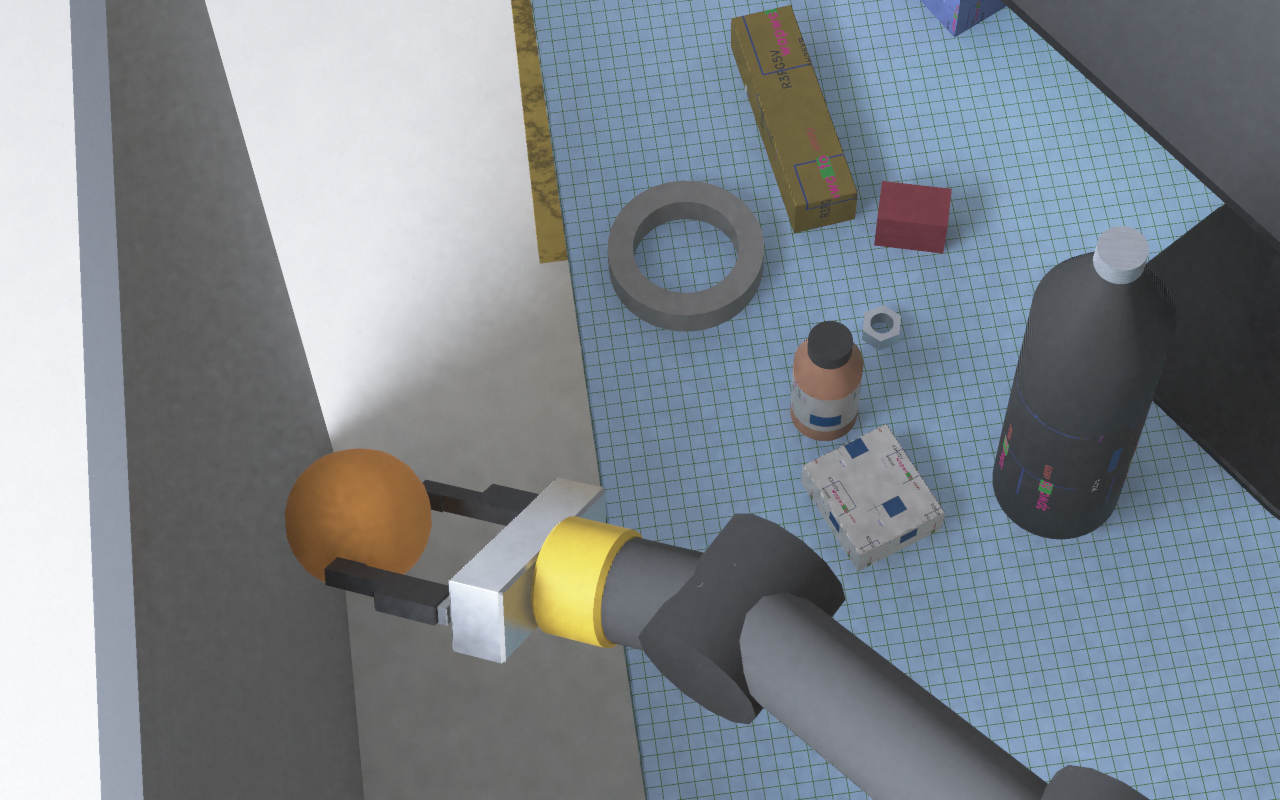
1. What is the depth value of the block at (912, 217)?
roughly 1.81 meters
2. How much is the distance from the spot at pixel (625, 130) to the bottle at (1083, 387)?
roughly 0.49 meters
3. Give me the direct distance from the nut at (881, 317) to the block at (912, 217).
roughly 0.07 meters
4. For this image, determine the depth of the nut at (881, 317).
roughly 1.81 meters
